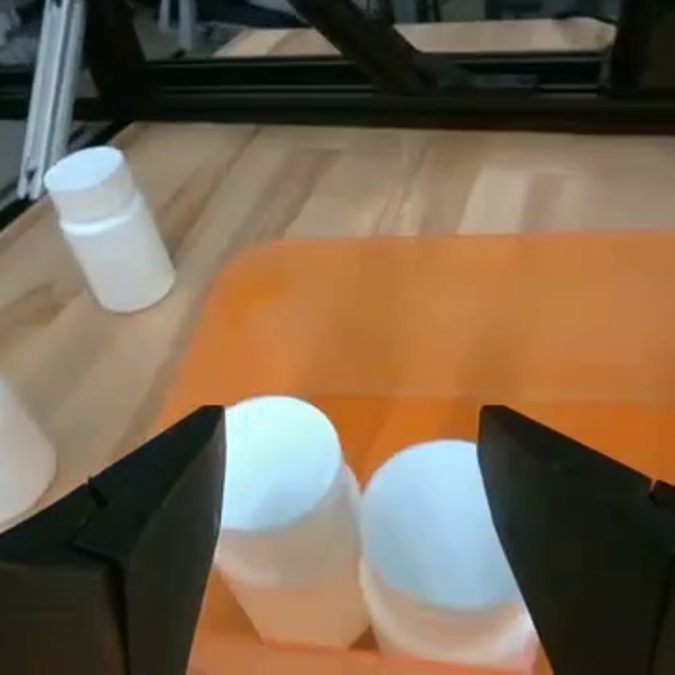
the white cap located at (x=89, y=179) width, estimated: 35 millimetres.
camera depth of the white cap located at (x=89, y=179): 258 millimetres.
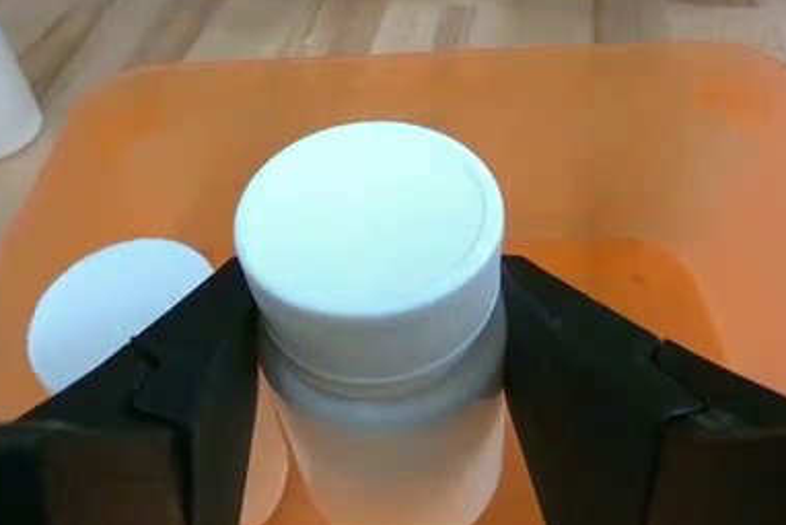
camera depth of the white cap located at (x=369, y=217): 104 millimetres.
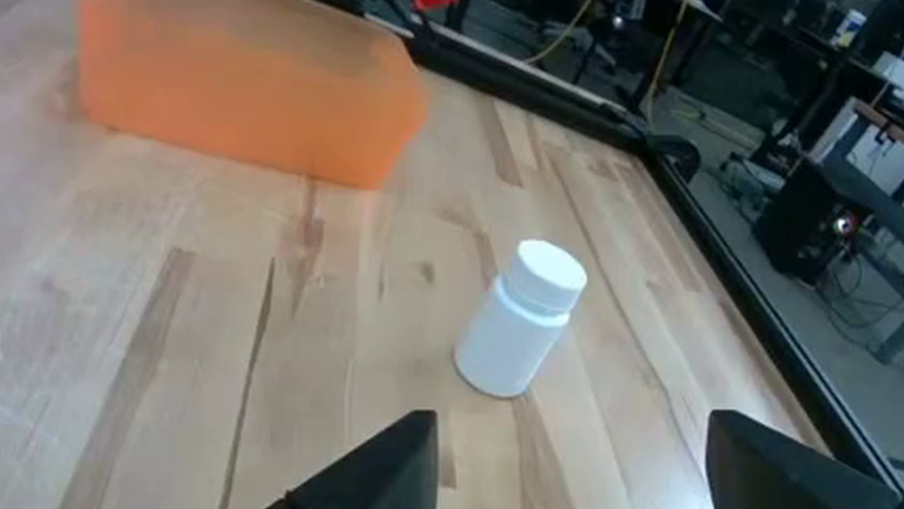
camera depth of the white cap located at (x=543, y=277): 300 millimetres.
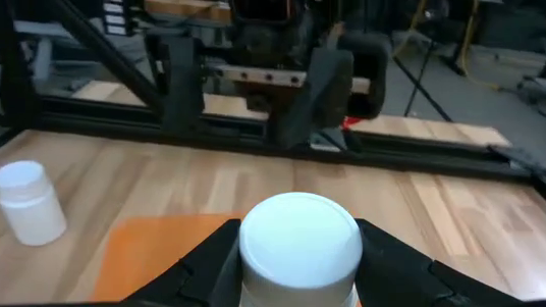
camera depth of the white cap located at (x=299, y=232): 96 millimetres.
